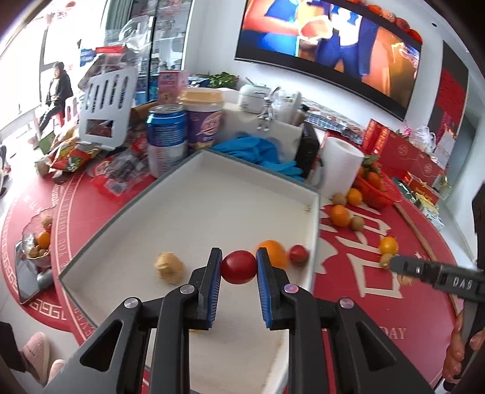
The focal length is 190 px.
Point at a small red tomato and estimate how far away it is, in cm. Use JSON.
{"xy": [299, 255], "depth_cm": 18.8}
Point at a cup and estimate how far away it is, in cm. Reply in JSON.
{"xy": [204, 120], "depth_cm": 26.1}
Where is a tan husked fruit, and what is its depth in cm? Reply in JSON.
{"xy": [169, 268], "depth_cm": 14.7}
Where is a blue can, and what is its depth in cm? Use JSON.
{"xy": [166, 136], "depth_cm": 22.7}
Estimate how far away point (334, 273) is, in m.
0.198
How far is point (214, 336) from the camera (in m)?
0.130
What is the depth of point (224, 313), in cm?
14.8
